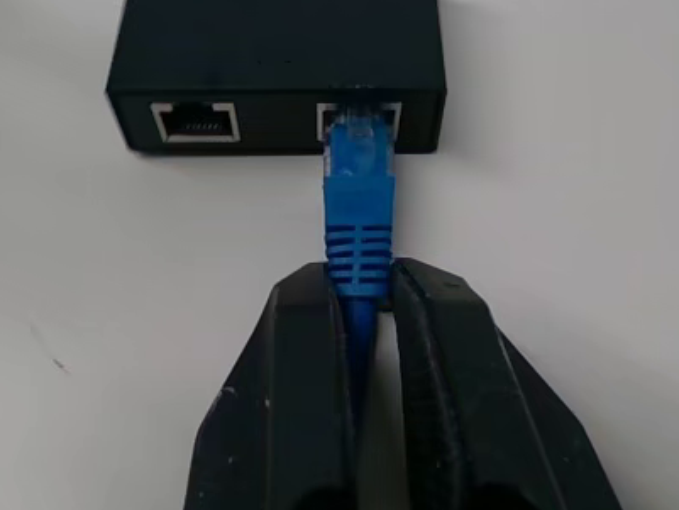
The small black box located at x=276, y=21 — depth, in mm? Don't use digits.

one hundred thirteen millimetres

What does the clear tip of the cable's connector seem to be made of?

It seems to be made of transparent plastic.

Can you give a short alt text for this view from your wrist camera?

A gripper holds a blue network cable at a port on a black box that sits on a pale surface.

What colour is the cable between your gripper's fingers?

Blue.

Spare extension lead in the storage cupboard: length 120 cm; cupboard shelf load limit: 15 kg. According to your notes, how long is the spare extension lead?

120 cm.

